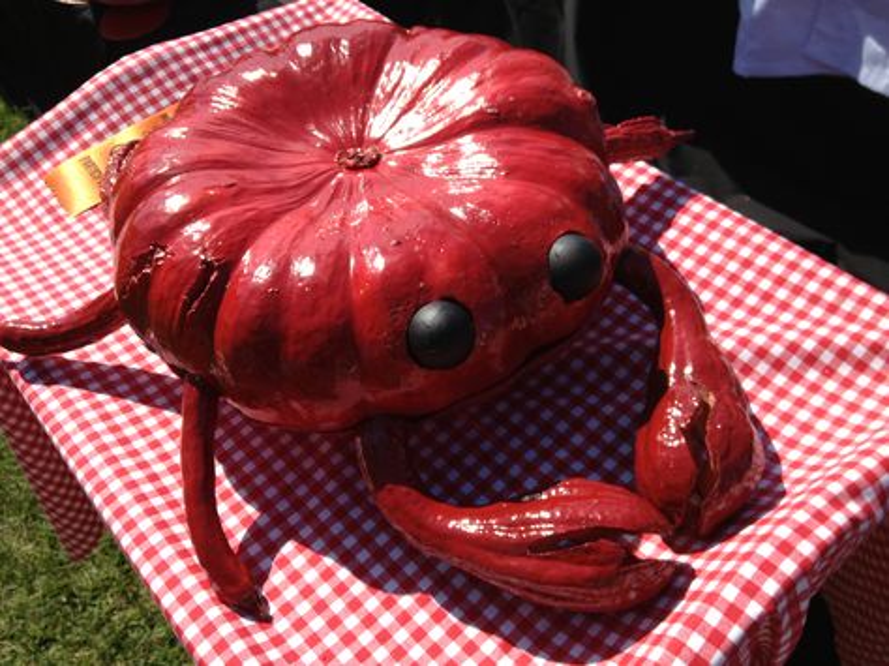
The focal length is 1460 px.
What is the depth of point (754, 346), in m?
1.188
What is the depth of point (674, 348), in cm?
108.8
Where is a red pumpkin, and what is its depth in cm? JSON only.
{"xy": [361, 218], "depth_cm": 103.4}
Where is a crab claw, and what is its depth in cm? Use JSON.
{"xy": [524, 531], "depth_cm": 99.8}
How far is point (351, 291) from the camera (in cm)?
101.7
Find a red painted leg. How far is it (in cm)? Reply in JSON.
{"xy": [207, 511], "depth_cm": 108.9}
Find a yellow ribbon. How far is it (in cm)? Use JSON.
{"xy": [92, 166], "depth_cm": 147.4}
